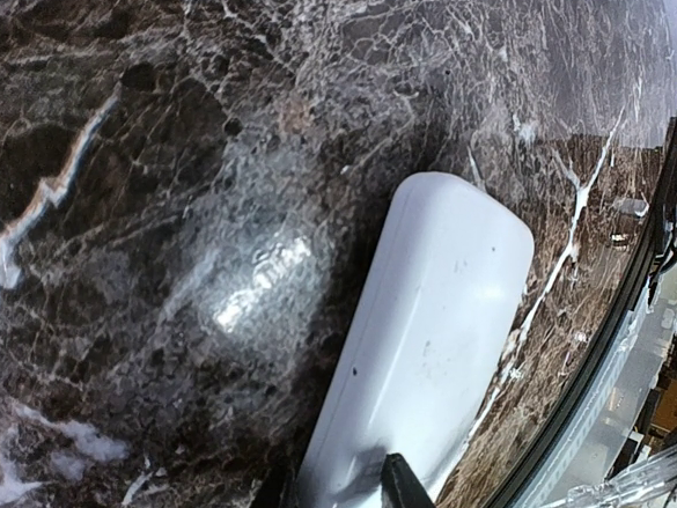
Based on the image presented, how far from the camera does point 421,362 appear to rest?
0.295 feet

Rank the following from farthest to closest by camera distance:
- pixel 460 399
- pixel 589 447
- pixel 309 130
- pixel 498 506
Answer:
pixel 589 447 → pixel 498 506 → pixel 460 399 → pixel 309 130

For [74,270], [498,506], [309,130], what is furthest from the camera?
[498,506]

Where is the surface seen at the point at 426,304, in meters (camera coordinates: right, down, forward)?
(0.020, 0.011, 0.087)

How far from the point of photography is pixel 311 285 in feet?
0.296

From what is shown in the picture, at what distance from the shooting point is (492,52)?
11.3 cm

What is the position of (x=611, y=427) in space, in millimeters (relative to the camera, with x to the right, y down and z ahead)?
(322, 202, 360)

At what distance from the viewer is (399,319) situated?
0.277 ft

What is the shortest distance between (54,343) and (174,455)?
0.038 m

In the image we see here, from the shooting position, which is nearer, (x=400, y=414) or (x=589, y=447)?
(x=400, y=414)

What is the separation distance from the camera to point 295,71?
0.077 meters

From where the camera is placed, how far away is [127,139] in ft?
0.203

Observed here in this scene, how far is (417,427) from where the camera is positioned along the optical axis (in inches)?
3.74

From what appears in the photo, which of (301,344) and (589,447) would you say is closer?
(301,344)

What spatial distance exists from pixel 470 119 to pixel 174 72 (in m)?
0.085

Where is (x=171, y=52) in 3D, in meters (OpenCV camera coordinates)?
(-0.031, -0.037, 0.063)

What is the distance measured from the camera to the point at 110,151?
0.060 metres

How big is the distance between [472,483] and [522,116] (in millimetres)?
167

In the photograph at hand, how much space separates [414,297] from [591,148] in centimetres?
15.8

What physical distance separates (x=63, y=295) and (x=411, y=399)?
0.260ft

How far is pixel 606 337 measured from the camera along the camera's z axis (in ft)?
0.822

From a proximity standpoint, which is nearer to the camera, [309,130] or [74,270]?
[74,270]

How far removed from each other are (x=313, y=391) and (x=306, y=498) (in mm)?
28
